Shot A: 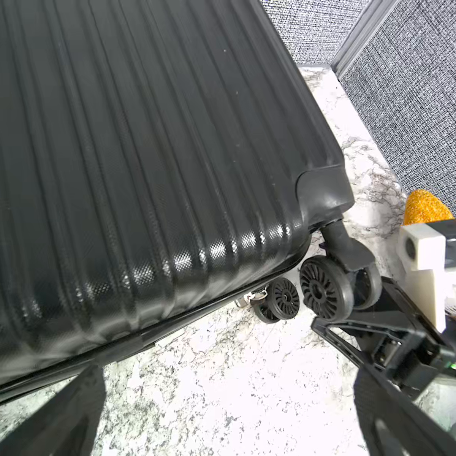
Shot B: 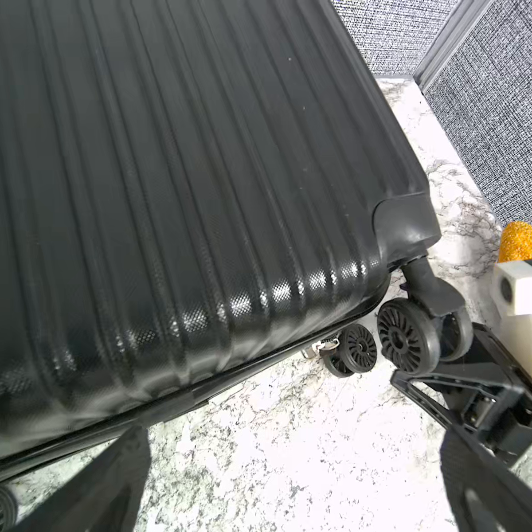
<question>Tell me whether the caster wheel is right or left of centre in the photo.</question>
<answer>Right.</answer>
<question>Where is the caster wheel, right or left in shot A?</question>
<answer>Right.</answer>
